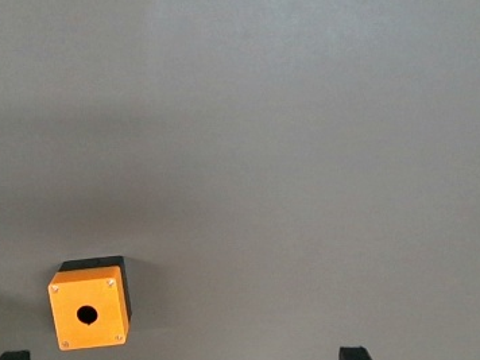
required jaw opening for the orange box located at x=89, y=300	8.1 centimetres
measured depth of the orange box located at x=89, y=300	55.3 centimetres
